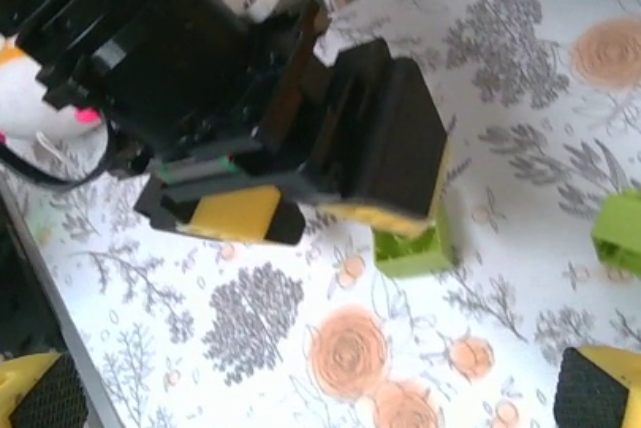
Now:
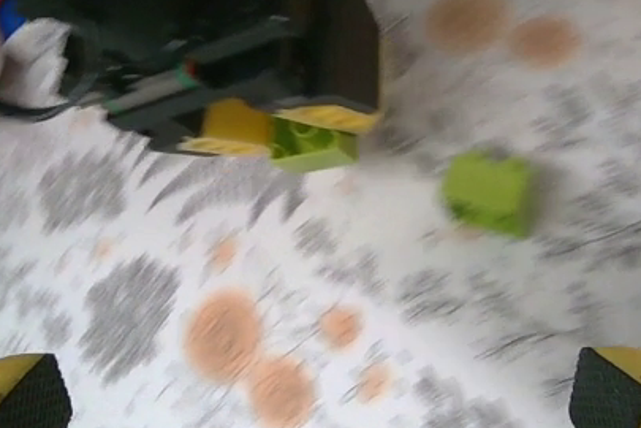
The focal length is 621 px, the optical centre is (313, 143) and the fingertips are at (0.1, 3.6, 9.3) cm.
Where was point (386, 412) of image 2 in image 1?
out of view
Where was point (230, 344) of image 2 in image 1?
[354, 361]
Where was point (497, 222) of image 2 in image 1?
out of view
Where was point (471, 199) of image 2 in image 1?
[621, 240]
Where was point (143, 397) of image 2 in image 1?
[263, 403]
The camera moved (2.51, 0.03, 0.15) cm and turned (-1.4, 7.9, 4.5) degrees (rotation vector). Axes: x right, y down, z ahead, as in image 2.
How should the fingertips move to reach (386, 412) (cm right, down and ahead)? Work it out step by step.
In image 1: out of view, so can't triangulate
Depth by eye: about 24.4 cm
Right of the camera = (x - centre x) * depth / focal length = (386 - 313) * 24.4 / 621 = 2.9 cm
Down from the camera = (y - centre y) * depth / focal length = (412 - 143) * 24.4 / 621 = 10.6 cm
From the fingertips = (right, down, depth) - fingertips = (2.9, 10.6, 24.4) - (0.1, 3.6, 9.3) = (2.8, 7.0, 15.1) cm
Would the fingertips close on that exact spot? no
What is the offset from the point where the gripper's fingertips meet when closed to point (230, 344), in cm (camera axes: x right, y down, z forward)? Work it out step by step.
In image 1: (354, 361)
Lens distortion: small
Corrected for the turn = (354, 361) rotated by (1.4, -7.9, -4.5) degrees = (285, 343)
Parallax in x = 285 - 230 = 55 px
Pixels from centre = 285 - 313 = -28 px
Depth = (focal length * move right - pixels from centre * move ahead) / parallax = (621 * 2.51 - (-28) * 0.15) / 55 = (1558.71 - (-4.2)) / 55 = 1562.91 / 55 = 28.4 cm
Right of the camera = (x - centre x) * depth / focal length = (230 - 313) * 28.4 / 621 = -3.8 cm
Down from the camera = (y - centre y) * depth / focal length = (344 - 143) * 28.4 / 621 = 9.2 cm
From the fingertips = (right, down, depth) - fingertips = (-3.8, 9.2, 28.4) - (0.1, 3.6, 9.3) = (-3.9, 5.6, 19.1) cm
Would the fingertips close on that exact spot? no
